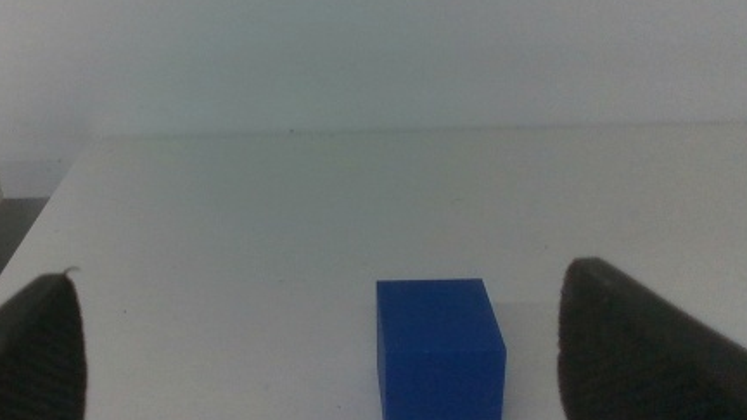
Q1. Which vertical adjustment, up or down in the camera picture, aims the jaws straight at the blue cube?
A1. Down, toward the blue cube.

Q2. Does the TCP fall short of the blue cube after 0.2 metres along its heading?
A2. No.

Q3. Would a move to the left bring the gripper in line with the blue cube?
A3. No.

